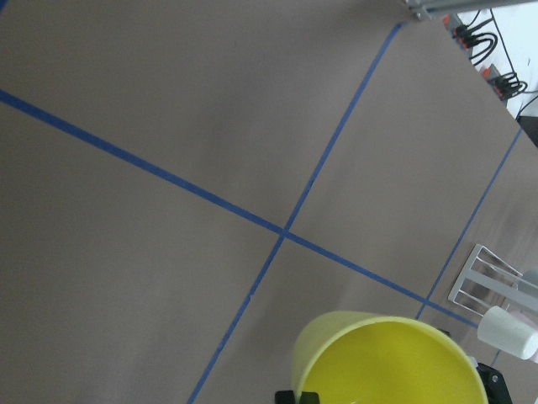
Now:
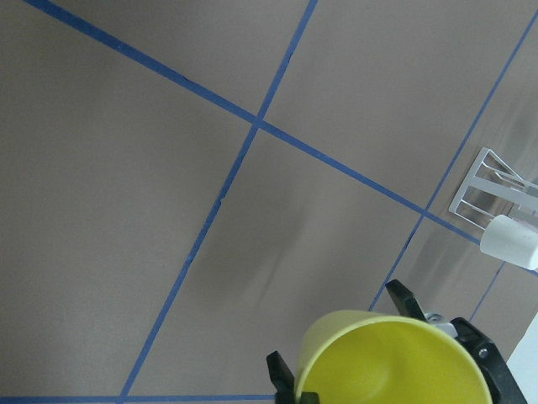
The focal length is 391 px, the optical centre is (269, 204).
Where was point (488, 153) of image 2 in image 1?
[482, 249]
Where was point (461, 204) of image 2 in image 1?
[458, 293]
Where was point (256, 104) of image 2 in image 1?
[284, 219]
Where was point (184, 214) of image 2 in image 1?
[220, 309]
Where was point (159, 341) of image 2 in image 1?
out of view
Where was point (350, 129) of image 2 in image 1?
[359, 234]
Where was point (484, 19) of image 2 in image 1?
[473, 142]
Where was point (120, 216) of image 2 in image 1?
[169, 312]
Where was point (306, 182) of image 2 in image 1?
[322, 279]
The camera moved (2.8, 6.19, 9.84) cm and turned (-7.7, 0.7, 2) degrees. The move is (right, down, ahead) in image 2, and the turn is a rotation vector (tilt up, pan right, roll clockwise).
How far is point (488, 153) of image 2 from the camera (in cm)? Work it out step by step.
In image 1: (482, 249)
Lens distortion: small
Without the rotation = (482, 249) rotated by (7.7, -0.7, -2) degrees = (475, 189)
Disparity in y = 189 − 153 = 36 px
Pixels from centre = 189 − 204 = -15 px
Depth = (focal length × move down − pixels from centre × move ahead) / disparity = (391 × 6.19 − (-15) × 9.84) / 36 = (2420.29 − (-147.6)) / 36 = 2567.89 / 36 = 71.3 cm
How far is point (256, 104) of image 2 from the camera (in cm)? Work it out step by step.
In image 1: (284, 219)
Lens distortion: small
Without the rotation = (284, 219) rotated by (7.7, -0.7, -2) degrees = (279, 166)
Disparity in y = 166 − 104 = 62 px
Pixels from centre = 166 − 204 = -38 px
Depth = (focal length × move down − pixels from centre × move ahead) / disparity = (391 × 6.19 − (-38) × 9.84) / 62 = (2420.29 − (-373.92)) / 62 = 2794.21 / 62 = 45.1 cm
